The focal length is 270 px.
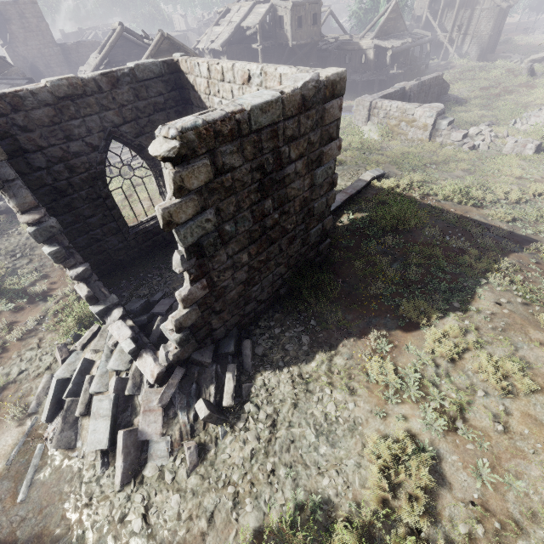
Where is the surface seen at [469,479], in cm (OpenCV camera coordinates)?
(292, 307, 402)

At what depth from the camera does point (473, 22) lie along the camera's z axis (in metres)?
41.5

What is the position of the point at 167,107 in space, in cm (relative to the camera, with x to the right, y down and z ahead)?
(-325, -513, 848)

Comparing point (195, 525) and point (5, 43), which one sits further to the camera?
point (5, 43)

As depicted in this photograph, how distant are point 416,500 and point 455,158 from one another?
54.9 ft

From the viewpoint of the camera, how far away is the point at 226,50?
1101 inches

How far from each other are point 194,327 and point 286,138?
160 inches

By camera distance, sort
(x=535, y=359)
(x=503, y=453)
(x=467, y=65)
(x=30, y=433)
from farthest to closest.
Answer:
(x=467, y=65)
(x=30, y=433)
(x=535, y=359)
(x=503, y=453)

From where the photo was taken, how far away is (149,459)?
4.96 meters

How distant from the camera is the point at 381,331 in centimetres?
625

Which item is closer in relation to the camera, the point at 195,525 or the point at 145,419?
the point at 195,525

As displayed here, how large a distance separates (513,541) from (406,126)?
20731 mm

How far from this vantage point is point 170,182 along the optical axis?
147 inches

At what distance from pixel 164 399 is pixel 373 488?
386 centimetres

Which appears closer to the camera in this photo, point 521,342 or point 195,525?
point 195,525

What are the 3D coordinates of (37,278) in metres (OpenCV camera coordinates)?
(-8.10, 0.22, 9.41)

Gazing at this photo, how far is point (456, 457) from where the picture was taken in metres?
4.23

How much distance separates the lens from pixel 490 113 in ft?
70.0

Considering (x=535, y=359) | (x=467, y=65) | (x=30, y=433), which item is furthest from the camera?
(x=467, y=65)

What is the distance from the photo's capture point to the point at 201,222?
434 cm

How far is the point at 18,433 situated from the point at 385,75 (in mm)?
42095

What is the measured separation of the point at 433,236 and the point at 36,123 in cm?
1096

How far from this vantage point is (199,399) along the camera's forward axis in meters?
5.56
